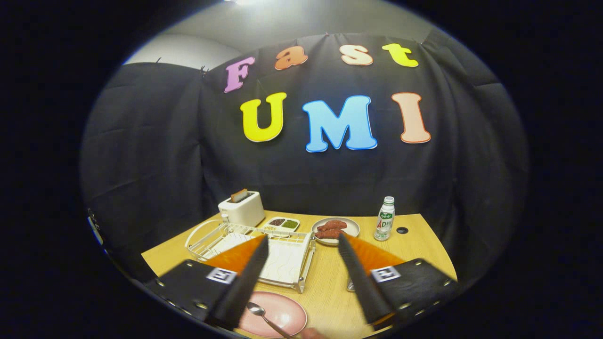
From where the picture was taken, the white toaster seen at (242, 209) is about 61.3 centimetres away.
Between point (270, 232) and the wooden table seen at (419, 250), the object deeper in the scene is point (270, 232).
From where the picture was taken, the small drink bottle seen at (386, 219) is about 46.1 centimetres away.
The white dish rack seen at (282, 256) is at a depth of 45.5 centimetres.
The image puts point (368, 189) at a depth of 71.2 centimetres.
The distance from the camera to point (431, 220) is 62.7 centimetres.
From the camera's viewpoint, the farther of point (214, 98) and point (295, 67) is point (214, 98).
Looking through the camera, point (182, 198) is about 77.5 centimetres away.
